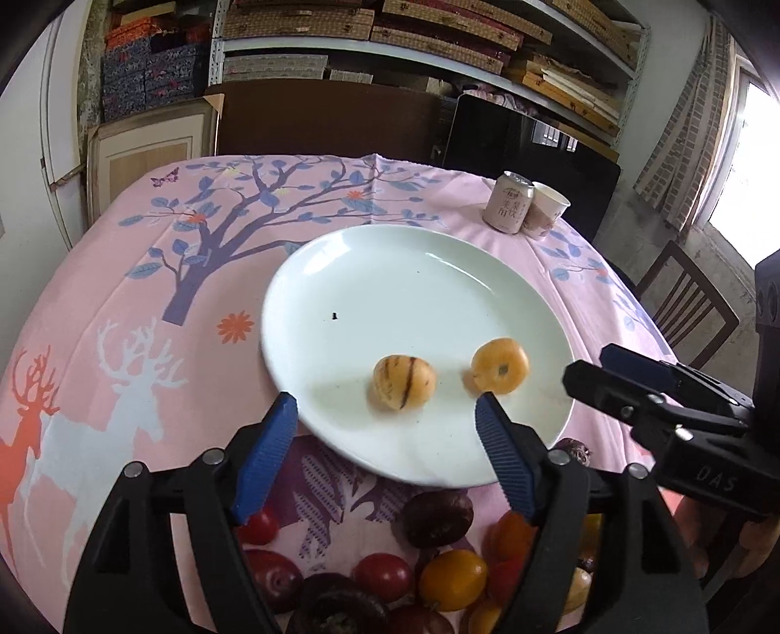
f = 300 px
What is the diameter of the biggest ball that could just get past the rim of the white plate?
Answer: 24.6 cm
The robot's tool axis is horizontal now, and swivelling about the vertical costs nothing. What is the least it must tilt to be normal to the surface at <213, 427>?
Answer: 90 deg
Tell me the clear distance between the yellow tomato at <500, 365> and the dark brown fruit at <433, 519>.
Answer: 9.3 cm
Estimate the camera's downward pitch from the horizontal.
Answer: 45 deg
